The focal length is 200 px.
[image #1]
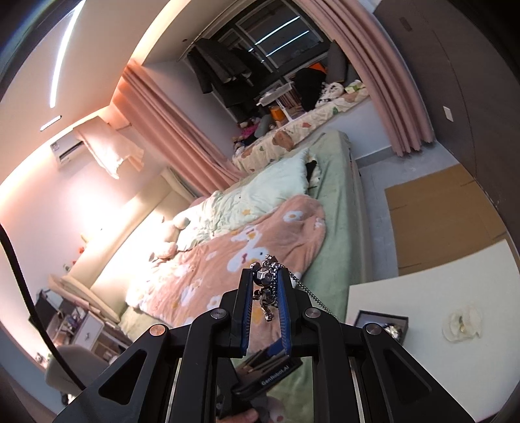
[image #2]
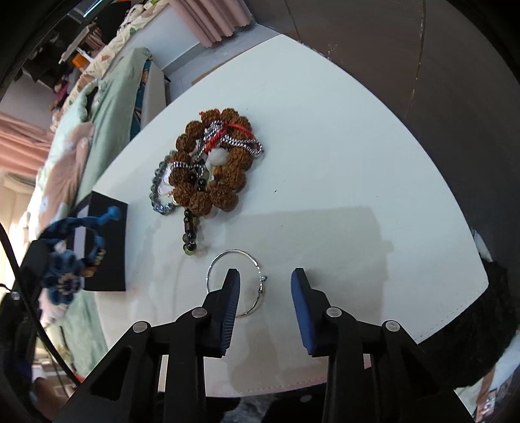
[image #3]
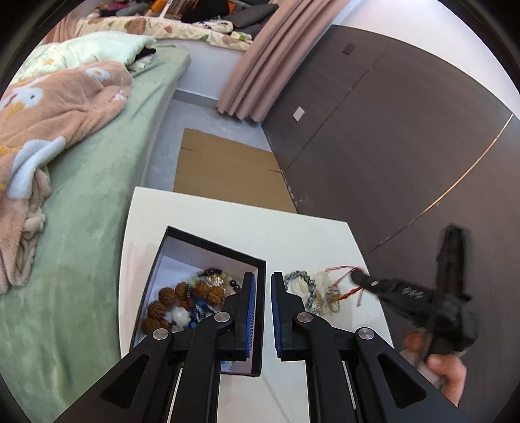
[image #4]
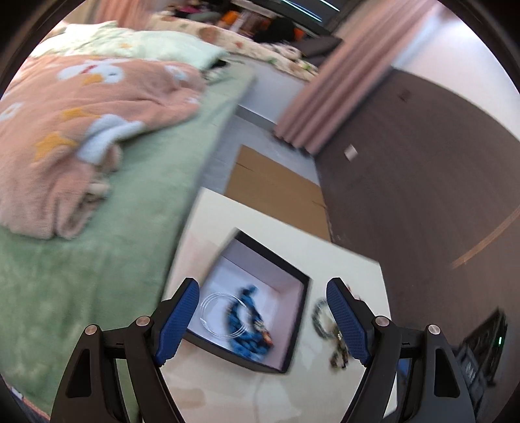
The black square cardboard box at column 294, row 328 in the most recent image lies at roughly 0.6ft from the camera.
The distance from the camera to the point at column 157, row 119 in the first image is 5.9ft.
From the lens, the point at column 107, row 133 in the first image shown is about 5.0ft away.
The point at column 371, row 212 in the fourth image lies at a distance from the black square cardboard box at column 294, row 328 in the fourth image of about 3.2ft.
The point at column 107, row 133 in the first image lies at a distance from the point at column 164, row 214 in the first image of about 4.0ft.
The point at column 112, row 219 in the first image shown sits 5.6ft from the camera.
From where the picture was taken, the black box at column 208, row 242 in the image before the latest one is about 0.6ft away.
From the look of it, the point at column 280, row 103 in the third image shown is 4.7ft from the camera.
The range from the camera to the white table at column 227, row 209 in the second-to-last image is 1.0ft.
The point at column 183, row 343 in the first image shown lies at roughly 0.2ft from the camera.
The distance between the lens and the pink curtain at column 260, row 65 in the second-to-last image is 3.6ft.
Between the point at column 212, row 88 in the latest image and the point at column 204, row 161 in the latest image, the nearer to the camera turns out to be the point at column 204, row 161 in the latest image.
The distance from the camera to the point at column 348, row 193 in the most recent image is 3.9ft.
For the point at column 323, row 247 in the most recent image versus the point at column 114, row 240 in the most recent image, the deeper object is the point at column 323, row 247 in the most recent image.
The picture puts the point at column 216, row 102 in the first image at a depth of 7.5ft.
